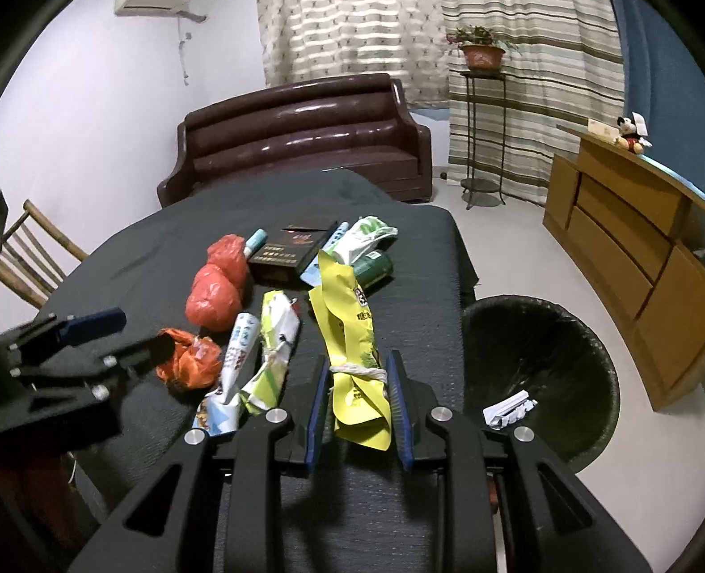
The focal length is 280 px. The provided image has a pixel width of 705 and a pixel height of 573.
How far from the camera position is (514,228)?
1374 mm

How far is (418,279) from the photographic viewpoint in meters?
0.217

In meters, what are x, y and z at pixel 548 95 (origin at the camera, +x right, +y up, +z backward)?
(1.234, 1.239, -1.083)

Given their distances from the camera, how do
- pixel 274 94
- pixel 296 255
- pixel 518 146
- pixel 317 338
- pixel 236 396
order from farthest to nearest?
pixel 274 94
pixel 518 146
pixel 296 255
pixel 317 338
pixel 236 396

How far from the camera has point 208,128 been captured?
169.5cm

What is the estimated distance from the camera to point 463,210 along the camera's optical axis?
1.594 metres

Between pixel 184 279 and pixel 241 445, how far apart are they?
26.5 centimetres

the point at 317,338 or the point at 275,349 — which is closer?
the point at 275,349

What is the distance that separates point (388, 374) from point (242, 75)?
271.0cm

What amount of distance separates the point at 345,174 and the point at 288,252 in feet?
1.205

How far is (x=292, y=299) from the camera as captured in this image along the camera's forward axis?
21.8 cm

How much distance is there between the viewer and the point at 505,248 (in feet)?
4.039

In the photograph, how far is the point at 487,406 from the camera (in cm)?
32.4

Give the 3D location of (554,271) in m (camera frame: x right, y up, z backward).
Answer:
(0.952, 0.080, -1.047)

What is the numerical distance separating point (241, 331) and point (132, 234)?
524mm

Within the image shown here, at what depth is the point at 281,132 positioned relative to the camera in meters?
1.815

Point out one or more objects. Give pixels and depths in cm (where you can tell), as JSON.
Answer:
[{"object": "orange bag", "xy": [188, 356], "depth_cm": 14.8}, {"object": "long yellow wrapper", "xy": [349, 303], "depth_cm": 12.9}, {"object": "wooden chair", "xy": [32, 258]}, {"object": "brown sofa", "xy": [300, 137], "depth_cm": 179.9}, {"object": "plant stand", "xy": [483, 186], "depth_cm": 159.1}, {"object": "black bin", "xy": [555, 334], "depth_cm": 30.3}]

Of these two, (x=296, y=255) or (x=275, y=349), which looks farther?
(x=296, y=255)
